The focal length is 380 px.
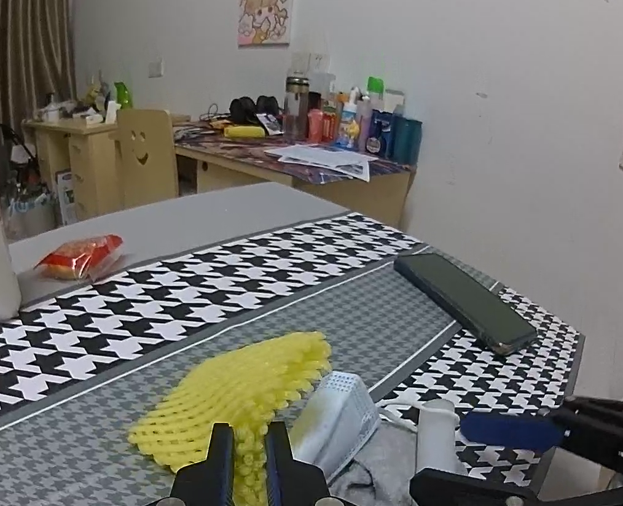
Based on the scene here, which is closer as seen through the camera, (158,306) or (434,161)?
(158,306)

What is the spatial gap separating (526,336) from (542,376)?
42 millimetres

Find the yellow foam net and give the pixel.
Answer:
(244, 393)

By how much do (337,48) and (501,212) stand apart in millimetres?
771

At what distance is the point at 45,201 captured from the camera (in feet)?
6.380

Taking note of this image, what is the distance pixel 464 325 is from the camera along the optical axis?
325mm

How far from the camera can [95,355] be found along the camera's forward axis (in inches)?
8.57

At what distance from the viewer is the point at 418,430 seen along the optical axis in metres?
0.193

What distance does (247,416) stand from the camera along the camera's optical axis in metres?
0.105

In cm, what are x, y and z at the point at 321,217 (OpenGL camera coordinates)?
(1.4, 4.9, -52.2)

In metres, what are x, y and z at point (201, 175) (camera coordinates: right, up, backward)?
(-0.286, 0.217, -0.976)

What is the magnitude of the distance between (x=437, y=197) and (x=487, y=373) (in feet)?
3.135

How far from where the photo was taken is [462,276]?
0.396 m

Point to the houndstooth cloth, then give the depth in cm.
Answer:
[97, 332], 24.0 cm

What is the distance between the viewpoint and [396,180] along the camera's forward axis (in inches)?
43.47

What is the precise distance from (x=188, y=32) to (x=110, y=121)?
0.632 m

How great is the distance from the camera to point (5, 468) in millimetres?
124

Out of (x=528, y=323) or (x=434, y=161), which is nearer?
(x=528, y=323)
